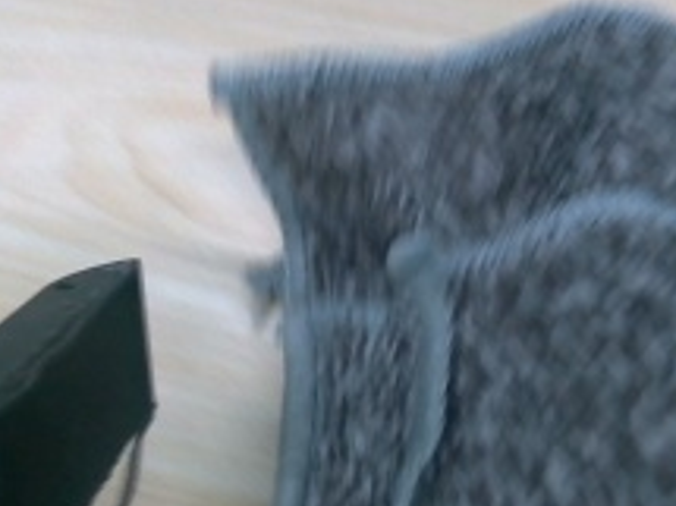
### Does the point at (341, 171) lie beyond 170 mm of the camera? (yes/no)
no

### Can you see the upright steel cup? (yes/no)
no

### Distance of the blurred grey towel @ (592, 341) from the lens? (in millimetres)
~97 mm

